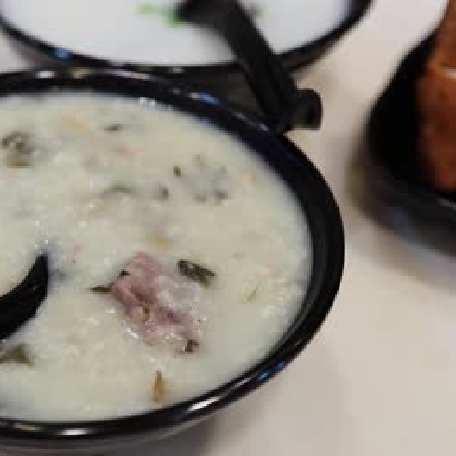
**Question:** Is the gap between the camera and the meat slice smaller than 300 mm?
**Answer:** No.

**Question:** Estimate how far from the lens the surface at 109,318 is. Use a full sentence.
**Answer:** Looking through the camera, the surface at 109,318 is about 532 mm away.

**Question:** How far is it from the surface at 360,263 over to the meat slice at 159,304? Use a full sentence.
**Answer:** The 3D distance between the surface at 360,263 and the meat slice at 159,304 comes to 139 mm.

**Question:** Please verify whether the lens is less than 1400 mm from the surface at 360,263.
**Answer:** Yes.

